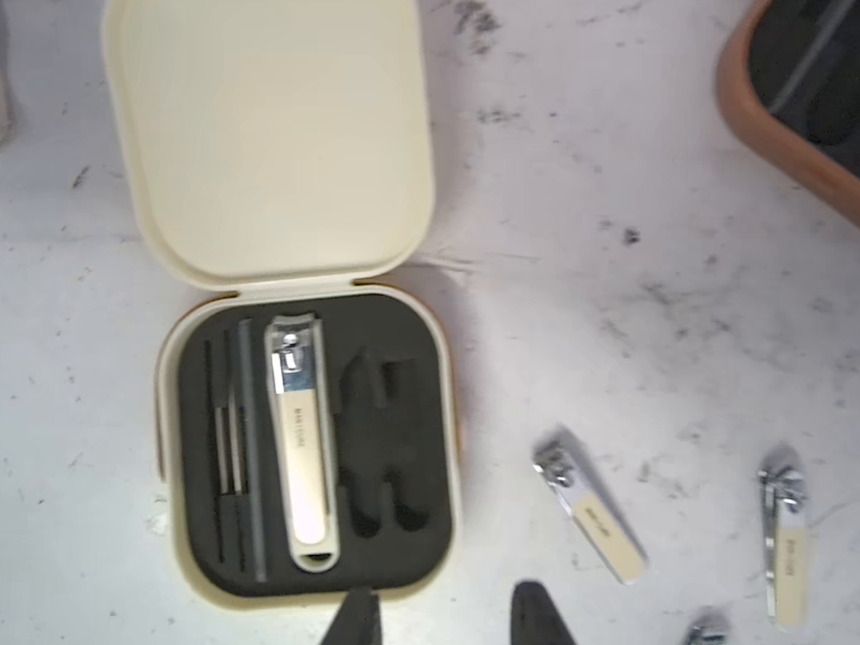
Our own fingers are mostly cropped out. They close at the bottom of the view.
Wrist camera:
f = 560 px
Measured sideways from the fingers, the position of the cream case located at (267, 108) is 6.3 centimeters left.
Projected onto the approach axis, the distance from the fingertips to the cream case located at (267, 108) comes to 14.1 centimeters.
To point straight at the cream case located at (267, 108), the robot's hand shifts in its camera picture up.
